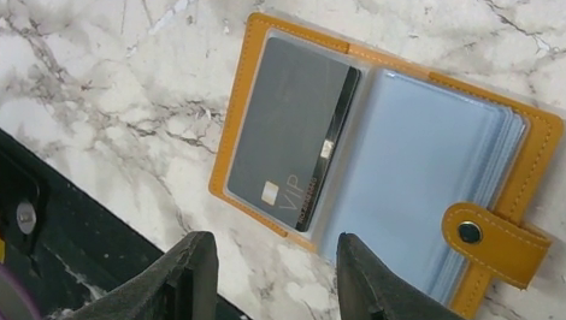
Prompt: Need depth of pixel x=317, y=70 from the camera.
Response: 24.8 centimetres

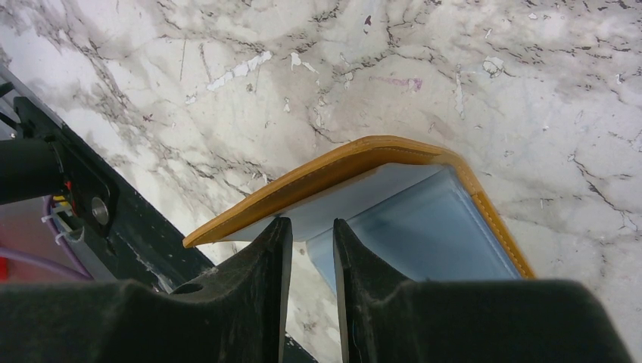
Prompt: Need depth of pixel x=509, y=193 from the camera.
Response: 14.4 centimetres

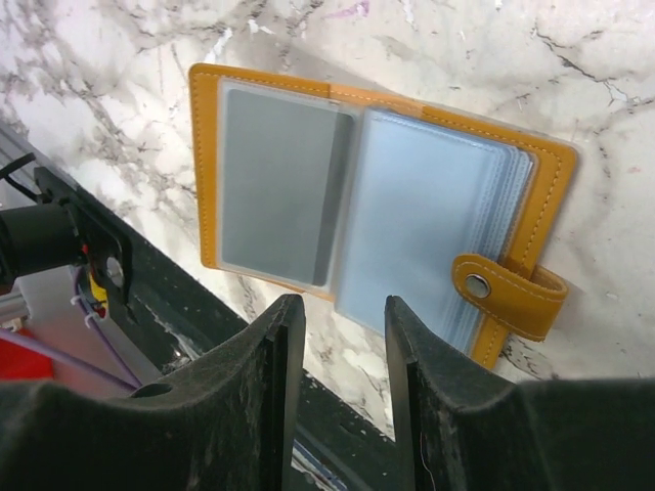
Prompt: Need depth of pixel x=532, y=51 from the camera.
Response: 13.7 centimetres

